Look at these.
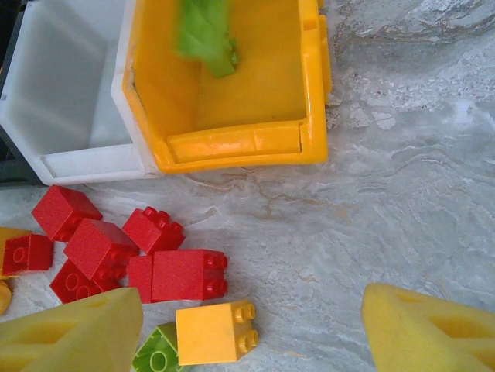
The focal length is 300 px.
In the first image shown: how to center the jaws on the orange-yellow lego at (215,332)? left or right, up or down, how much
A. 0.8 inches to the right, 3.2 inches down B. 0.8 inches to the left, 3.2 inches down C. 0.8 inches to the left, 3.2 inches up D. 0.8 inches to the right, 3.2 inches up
B.
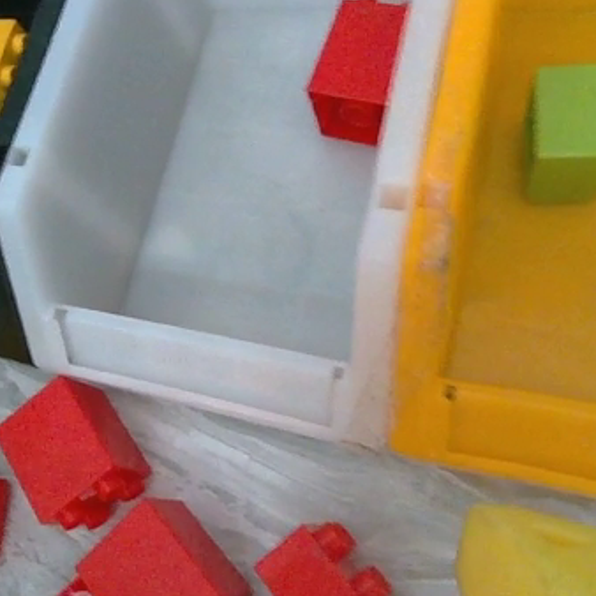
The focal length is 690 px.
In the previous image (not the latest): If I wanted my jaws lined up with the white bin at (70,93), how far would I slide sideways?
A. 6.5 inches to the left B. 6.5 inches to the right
A.
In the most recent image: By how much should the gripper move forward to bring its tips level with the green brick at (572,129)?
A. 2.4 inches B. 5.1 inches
B.
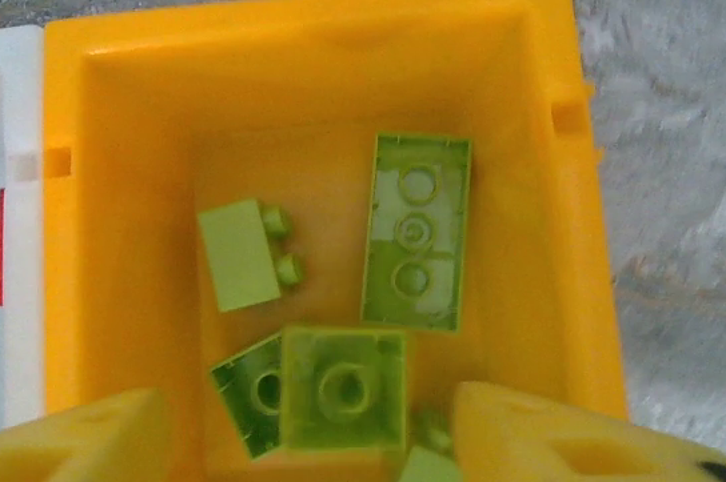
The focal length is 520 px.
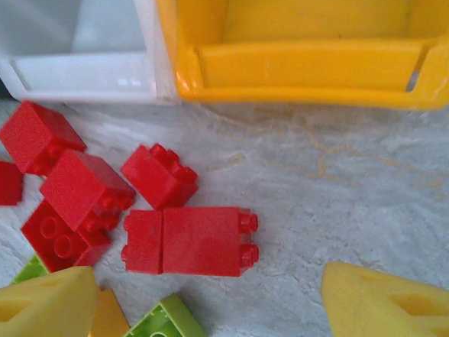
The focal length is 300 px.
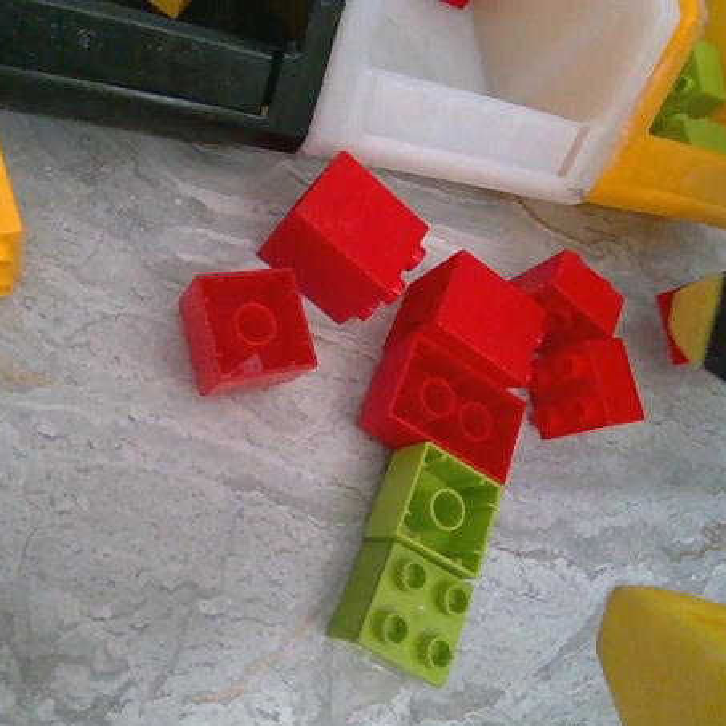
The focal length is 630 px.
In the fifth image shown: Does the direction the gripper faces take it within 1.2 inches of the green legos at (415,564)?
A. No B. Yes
A.
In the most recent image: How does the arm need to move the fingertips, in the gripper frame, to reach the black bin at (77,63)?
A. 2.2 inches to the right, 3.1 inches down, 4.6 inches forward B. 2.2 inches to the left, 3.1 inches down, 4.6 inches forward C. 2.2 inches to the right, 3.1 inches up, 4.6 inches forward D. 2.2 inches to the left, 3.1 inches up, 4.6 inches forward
D.
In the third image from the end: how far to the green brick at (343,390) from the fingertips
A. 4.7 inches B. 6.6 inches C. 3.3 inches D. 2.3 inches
D.
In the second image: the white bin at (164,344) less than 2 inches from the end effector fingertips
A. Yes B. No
B.
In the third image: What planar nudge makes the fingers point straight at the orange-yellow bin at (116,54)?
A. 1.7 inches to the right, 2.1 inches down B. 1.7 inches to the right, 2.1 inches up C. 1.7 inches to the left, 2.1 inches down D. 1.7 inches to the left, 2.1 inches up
D.
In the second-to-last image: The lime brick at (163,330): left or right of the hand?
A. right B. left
B.
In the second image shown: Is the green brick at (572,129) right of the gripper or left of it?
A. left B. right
B.
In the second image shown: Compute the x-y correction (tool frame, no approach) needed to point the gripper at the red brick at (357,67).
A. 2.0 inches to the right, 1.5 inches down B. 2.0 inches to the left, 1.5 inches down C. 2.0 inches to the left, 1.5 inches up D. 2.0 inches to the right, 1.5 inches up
D.
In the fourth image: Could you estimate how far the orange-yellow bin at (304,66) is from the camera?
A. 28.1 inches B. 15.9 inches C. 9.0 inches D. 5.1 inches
D.
